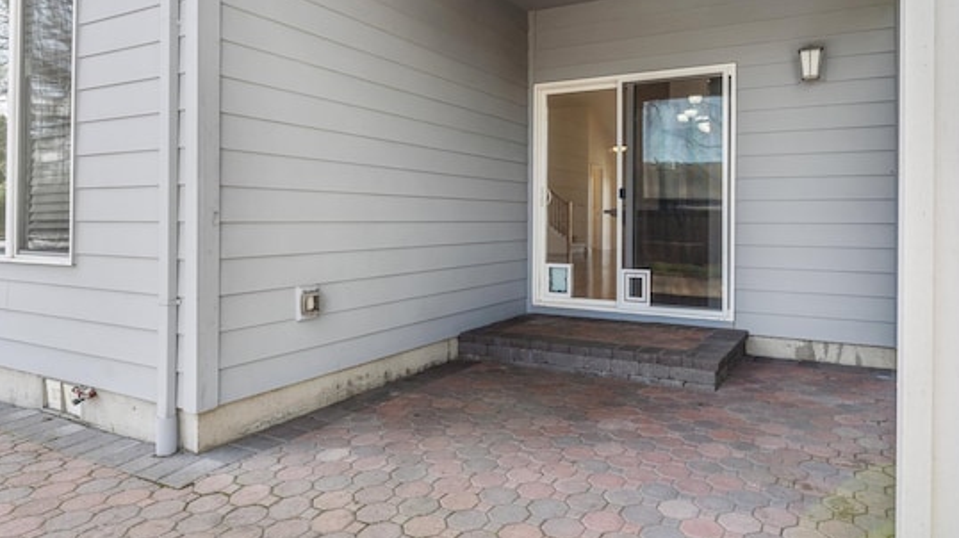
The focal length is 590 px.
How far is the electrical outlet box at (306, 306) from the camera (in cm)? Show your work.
Edge pixels: (307, 286), (307, 320)
True span ≈ 18.1 cm
Apparent span = 320 - 286 = 34 px
Distance = focal length · true span / apparent span = 590 · 18.1 / 34 = 314.1 cm
